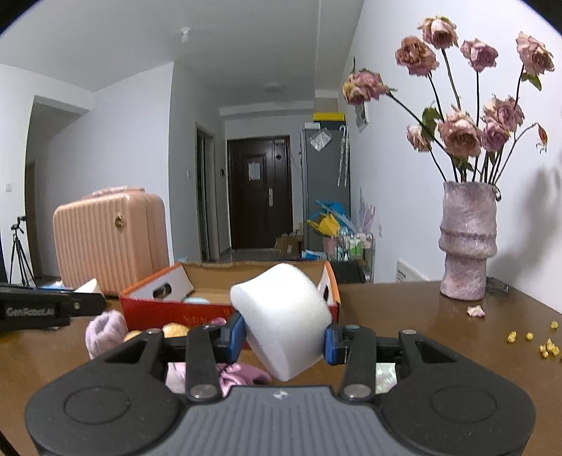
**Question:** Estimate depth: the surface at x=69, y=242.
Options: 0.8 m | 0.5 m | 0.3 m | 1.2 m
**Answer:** 0.5 m

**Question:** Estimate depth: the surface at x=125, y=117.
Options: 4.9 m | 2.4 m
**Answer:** 2.4 m

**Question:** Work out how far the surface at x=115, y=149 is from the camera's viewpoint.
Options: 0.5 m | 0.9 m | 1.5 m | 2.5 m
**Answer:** 2.5 m

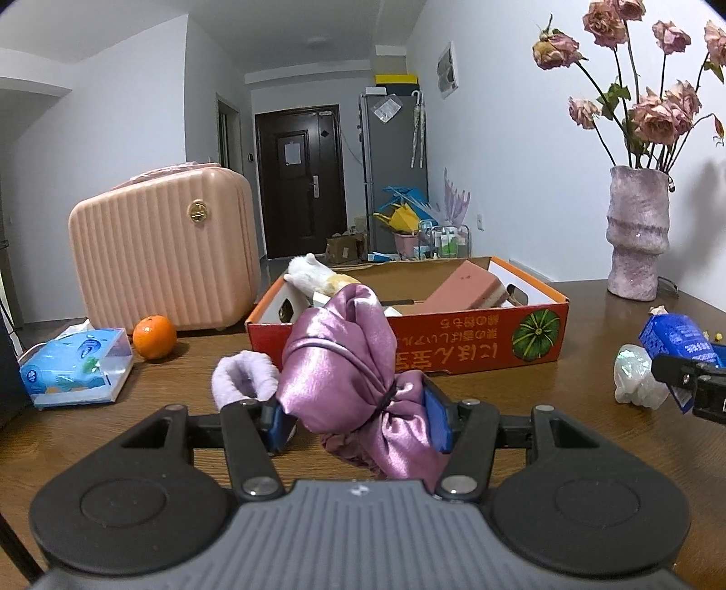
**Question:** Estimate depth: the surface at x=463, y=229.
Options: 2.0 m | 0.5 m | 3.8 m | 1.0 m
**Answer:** 2.0 m

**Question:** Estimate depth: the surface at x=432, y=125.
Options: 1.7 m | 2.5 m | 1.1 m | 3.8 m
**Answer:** 2.5 m

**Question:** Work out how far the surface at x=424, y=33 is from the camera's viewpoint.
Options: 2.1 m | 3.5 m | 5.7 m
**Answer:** 2.1 m

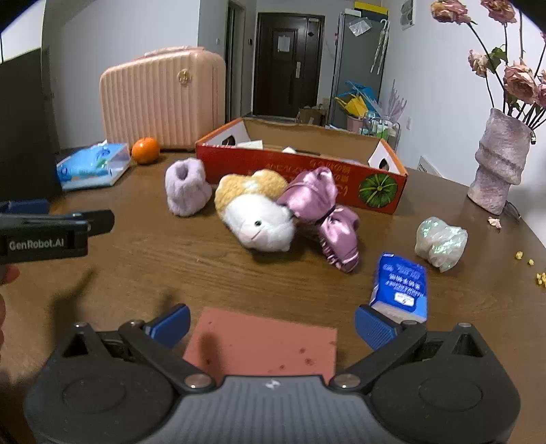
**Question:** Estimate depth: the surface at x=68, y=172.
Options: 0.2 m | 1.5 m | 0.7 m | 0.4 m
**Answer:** 0.4 m

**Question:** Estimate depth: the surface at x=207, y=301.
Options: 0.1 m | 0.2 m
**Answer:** 0.2 m

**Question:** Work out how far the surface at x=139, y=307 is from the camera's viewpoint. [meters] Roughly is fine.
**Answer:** 0.2 m

